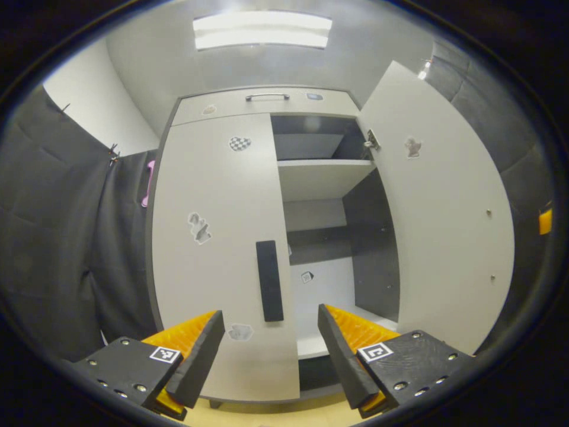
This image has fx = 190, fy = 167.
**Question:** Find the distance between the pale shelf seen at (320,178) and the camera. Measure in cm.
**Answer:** 48.1

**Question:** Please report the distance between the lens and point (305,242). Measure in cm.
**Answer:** 67.2

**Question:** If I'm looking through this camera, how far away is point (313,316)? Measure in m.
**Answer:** 0.580

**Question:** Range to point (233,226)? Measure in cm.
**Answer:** 32.0

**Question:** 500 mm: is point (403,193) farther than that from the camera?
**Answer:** nope

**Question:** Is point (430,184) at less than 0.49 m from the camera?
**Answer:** yep

